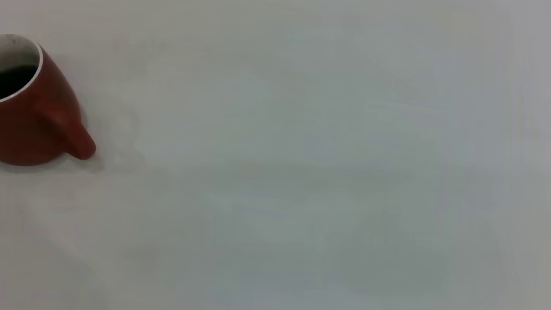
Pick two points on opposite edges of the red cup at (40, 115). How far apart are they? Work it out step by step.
True size ≈ 10.9 cm
Opposite edges: (40, 46), (40, 163)
Size in pixels = 163 - 46 = 117 px
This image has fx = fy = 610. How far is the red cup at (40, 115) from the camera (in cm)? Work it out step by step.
Distance from the camera = focal length · true size / size in pixels = 610 · 10.9 / 117 = 56.8 cm
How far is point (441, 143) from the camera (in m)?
0.583
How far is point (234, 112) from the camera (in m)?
0.599
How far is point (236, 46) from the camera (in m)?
0.641
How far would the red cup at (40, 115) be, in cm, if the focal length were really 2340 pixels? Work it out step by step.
Distance from the camera = focal length · true size / size in pixels = 2340 · 10.9 / 117 = 218.0 cm
